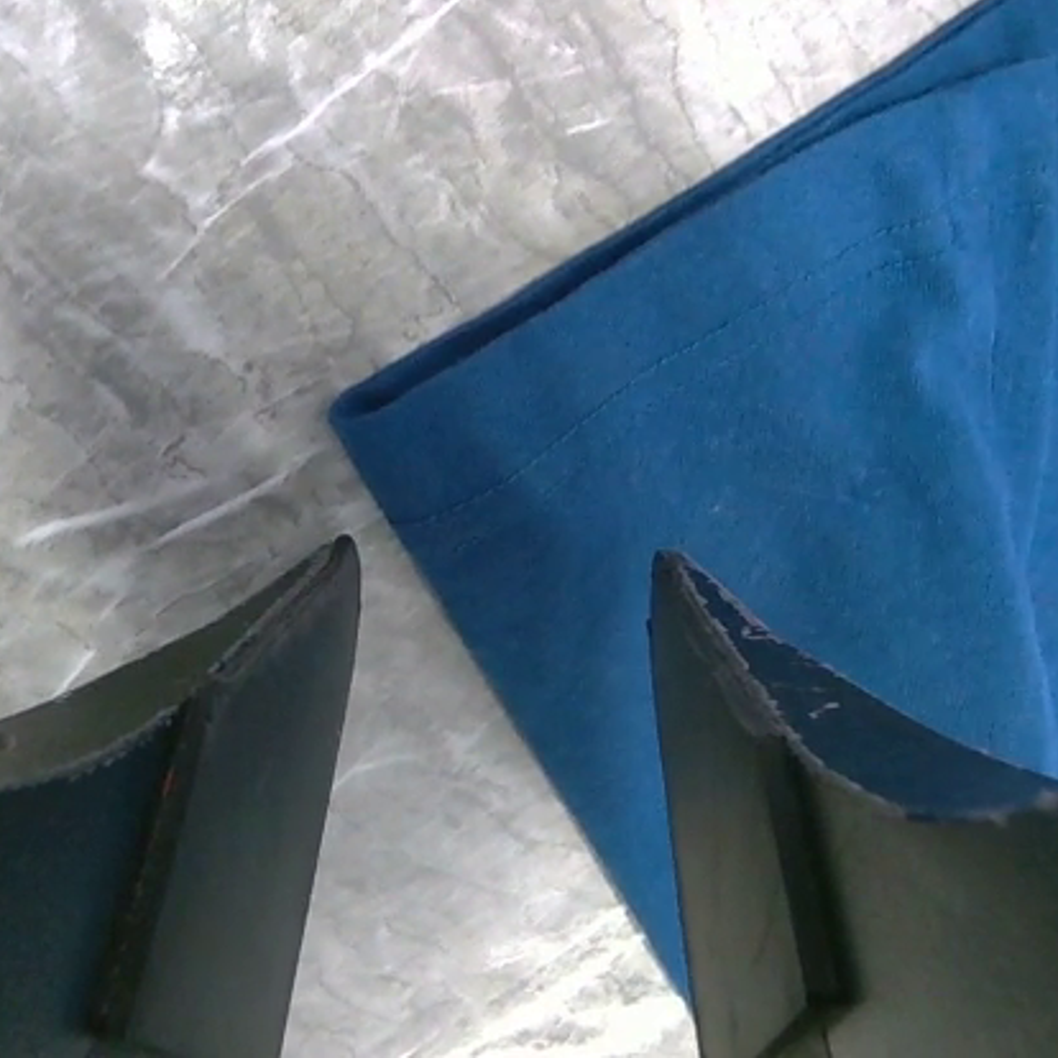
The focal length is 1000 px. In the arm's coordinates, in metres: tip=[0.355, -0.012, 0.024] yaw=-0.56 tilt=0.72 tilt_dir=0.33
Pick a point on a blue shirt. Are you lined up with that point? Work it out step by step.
Blue shirt: pixel (854, 394)
Going straight down, the gripper lands at: (468, 540)
Error right in the image ≈ 0.077 m
Error up in the image ≈ 0.015 m
Image right, in the arm's axes = (cos(yaw), sin(yaw)) = (cos(-0.56), sin(-0.56)) = (0.847, -0.531)
Image up, in the arm's axes = (-sin(yaw), cos(yaw)) = (0.531, 0.847)
Move = error right × image right + error up × image up = 0.077 × (0.847, -0.531) + 0.015 × (0.531, 0.847) = (0.073, -0.028) m
New position = tip + move = (0.355, -0.012) + (0.073, -0.028) = (0.428, -0.040) m
Distance to move = √(0.073² + (-0.028)²) = 0.078 m
Lined up (within 0.02 m)? 0.078 ≥ 0.02, so no
